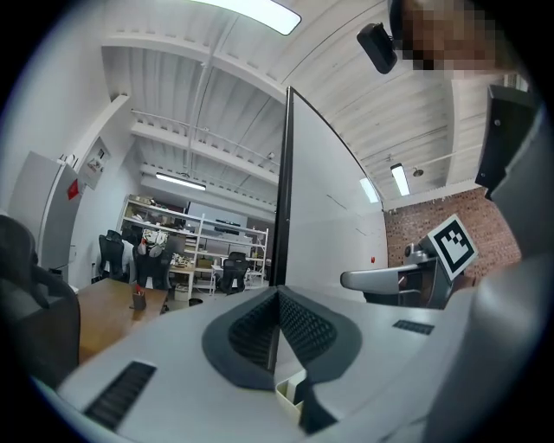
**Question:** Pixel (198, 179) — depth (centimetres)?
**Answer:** 369 centimeters

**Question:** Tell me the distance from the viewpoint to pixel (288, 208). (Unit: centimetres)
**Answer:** 23 centimeters

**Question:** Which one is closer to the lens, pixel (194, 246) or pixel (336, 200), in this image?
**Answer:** pixel (336, 200)

